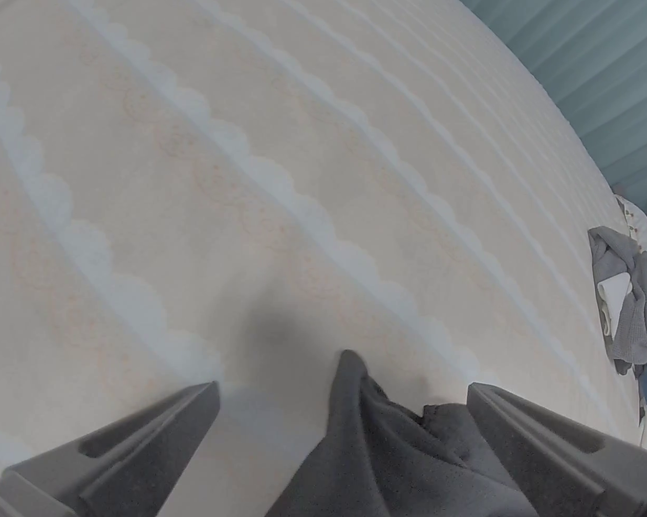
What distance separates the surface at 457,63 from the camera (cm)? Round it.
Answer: 30 cm
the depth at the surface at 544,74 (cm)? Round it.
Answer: 83 cm
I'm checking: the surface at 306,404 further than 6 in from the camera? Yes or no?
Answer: no
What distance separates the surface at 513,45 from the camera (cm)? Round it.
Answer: 84 cm
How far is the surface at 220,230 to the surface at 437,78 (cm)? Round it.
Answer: 27 cm
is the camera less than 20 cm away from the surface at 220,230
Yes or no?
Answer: yes
